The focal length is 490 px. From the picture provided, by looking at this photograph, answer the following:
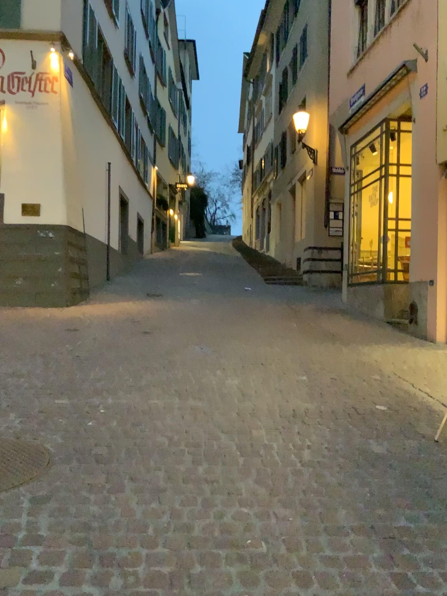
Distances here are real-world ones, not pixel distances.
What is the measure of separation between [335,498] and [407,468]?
64cm

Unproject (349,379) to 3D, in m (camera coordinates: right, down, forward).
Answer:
(1.17, 0.81, 4.57)

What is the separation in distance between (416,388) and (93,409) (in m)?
2.76

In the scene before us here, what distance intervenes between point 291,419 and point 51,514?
6.00 ft

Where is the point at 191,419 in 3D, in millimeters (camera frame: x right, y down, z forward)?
(-219, 883, 3422)

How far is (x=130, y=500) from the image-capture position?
232 centimetres

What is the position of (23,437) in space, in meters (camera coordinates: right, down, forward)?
(-1.19, 0.87, 2.96)

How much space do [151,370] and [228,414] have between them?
130 centimetres

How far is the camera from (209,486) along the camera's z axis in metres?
2.51

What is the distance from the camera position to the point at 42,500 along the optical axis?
2.29m

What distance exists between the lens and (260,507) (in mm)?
2348

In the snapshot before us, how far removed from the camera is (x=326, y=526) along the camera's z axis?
87.8 inches

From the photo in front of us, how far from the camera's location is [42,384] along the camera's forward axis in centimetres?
403

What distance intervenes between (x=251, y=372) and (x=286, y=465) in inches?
76.9

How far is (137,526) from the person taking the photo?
212cm

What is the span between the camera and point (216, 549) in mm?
1999

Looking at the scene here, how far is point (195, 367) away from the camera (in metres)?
4.83
